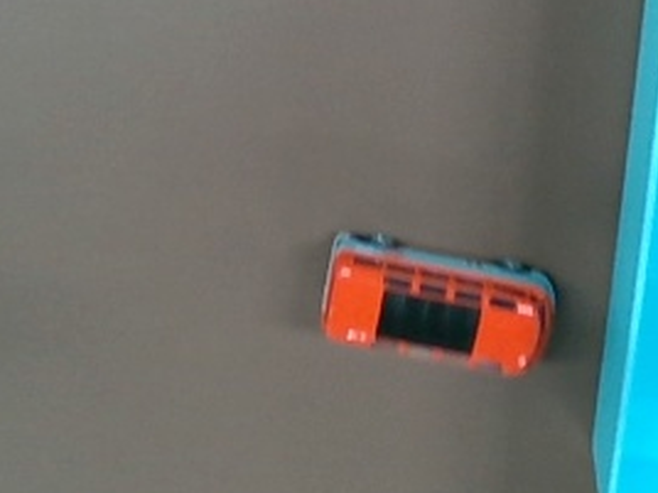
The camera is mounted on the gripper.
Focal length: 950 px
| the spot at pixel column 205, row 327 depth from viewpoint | 55.5 centimetres |
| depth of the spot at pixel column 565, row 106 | 49.4 centimetres |
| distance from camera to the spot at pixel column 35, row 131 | 53.4 centimetres |
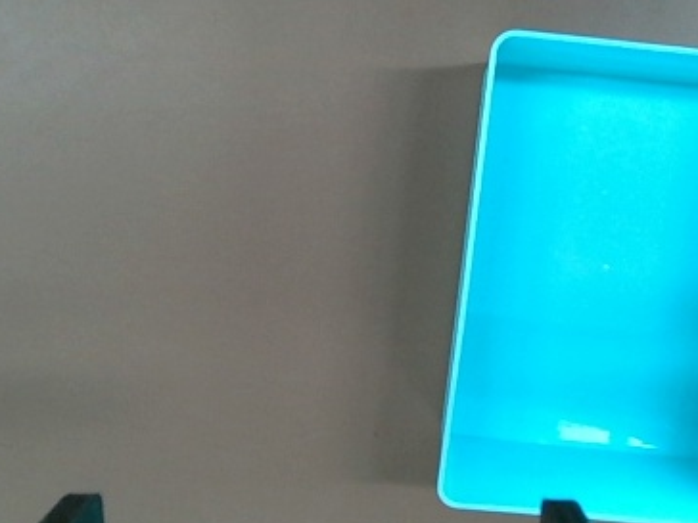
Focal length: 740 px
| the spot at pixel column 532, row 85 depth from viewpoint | 55.1 centimetres |
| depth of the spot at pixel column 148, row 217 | 58.6 centimetres |
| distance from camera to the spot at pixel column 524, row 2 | 54.0 centimetres |
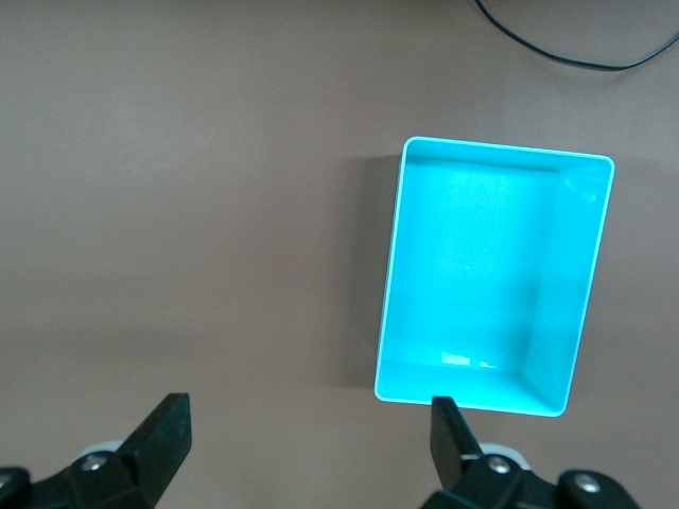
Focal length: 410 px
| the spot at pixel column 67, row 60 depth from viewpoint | 54.3 centimetres |
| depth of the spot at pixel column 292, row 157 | 55.9 centimetres |
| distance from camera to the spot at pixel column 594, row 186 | 48.0 centimetres |
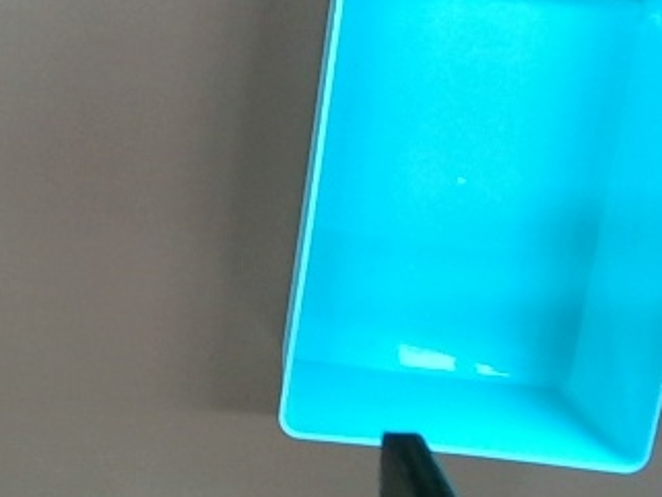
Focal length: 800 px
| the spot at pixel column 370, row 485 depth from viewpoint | 65.8 centimetres |
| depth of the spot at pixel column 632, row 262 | 58.4 centimetres |
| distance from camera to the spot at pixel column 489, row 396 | 62.1 centimetres |
